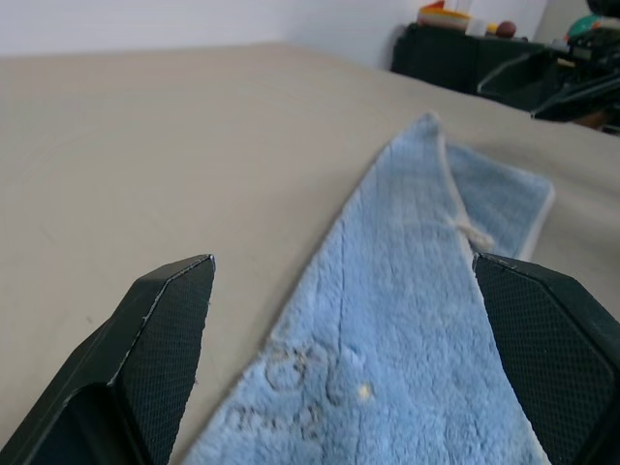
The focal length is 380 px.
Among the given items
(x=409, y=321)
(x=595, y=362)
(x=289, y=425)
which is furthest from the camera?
(x=409, y=321)

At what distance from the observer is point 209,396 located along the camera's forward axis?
154mm

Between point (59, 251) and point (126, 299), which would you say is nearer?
point (126, 299)

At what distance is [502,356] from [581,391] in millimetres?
28

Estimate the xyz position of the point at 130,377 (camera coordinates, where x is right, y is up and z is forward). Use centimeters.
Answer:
(-2.9, -2.3, 6.1)

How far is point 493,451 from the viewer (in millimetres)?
145

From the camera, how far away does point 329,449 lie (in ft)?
0.452

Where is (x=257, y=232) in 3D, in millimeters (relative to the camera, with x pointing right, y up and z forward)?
(-35, 0, 257)

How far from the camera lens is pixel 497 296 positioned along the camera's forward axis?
93 mm

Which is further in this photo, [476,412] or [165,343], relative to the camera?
[476,412]

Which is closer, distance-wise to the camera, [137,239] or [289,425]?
[289,425]

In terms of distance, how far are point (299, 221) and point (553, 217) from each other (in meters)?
0.225

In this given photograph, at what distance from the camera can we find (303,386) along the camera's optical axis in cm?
15.7

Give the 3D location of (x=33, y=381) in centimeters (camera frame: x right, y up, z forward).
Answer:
(-11.5, -6.1, 15.5)

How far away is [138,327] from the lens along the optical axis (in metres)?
0.065

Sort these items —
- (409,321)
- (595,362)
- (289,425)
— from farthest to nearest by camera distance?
(409,321) > (289,425) > (595,362)

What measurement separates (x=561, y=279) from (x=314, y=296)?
135 mm

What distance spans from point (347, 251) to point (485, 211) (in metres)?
0.149

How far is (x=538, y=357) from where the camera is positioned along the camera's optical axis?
75mm

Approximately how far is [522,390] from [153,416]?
74mm

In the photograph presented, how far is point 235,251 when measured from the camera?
9.37 inches

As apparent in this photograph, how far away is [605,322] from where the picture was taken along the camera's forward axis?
6.5 cm

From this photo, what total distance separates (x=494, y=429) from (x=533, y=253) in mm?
165
